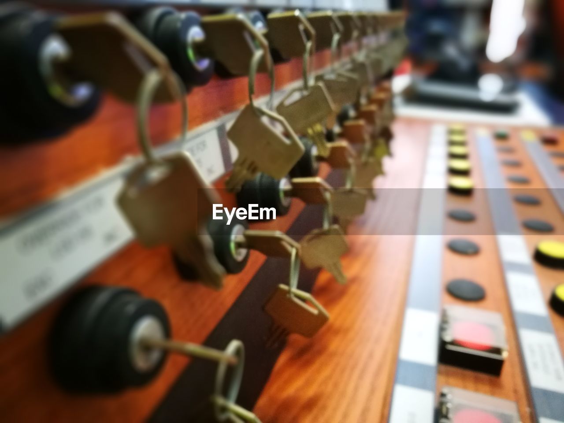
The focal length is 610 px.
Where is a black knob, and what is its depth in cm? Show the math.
Position in the image: (106, 340)
Edges: (51, 368), (165, 312)
Size in the image = √((165 - 51)² + (368 - 312)²) = 127 px
Physical size ≈ 3.6 cm
Distance from the camera = focal length × physical size / size in the image = 610 × 3.6 / 127 = 17.3 cm
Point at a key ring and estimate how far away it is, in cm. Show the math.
Position in the image: (146, 103)
Edges: (145, 159), (167, 72)
Size in the image = √((167 - 145)² + (159 - 72)²) = 90 px
Physical size ≈ 2.3 cm
Distance from the camera = focal length × physical size / size in the image = 610 × 2.3 / 90 = 15.6 cm
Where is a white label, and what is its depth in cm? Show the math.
Position in the image: (419, 336)
Edges: (419, 362), (421, 309)
Size in the image = √((421 - 419)² + (362 - 309)²) = 53 px
Physical size ≈ 2.8 cm
Distance from the camera = focal length × physical size / size in the image = 610 × 2.8 / 53 = 32.2 cm
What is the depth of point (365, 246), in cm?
43.0
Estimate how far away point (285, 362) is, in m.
0.308
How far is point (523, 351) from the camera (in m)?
0.309
